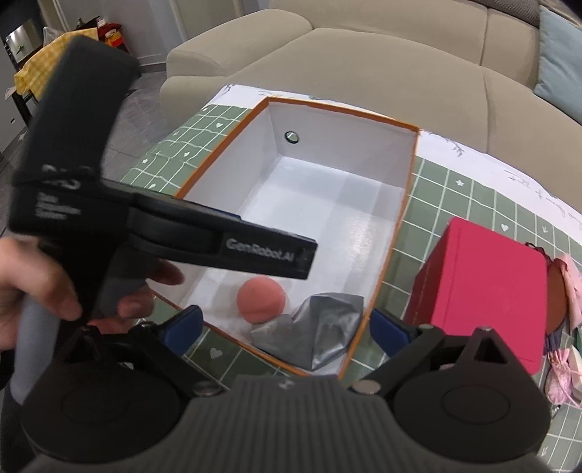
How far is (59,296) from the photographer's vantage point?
0.257ft

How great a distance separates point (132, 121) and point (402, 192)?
1.76 m

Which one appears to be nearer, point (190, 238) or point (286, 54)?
point (190, 238)

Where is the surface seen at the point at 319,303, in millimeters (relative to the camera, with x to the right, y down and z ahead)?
(29, 53, 240)

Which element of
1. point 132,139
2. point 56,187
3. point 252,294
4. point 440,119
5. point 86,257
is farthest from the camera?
point 132,139

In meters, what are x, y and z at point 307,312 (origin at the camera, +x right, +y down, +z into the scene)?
(0.018, 0.060, 0.239)

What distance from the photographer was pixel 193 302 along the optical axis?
322mm

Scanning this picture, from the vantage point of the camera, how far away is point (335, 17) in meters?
0.84

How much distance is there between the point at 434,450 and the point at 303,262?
0.11m

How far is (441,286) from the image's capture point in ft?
0.59

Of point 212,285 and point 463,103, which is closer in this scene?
point 212,285

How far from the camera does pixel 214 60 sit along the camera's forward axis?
69.1 centimetres

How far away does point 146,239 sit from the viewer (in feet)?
0.29

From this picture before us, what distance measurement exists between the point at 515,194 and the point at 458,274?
0.34m

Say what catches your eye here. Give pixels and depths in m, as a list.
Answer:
- red box (483, 290): 0.171 m
- grey cloth (317, 333): 0.240 m
- ball (261, 298): 0.278 m

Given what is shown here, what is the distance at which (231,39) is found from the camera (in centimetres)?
73.6

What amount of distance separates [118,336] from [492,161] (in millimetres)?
588

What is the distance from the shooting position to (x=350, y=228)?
1.142 feet
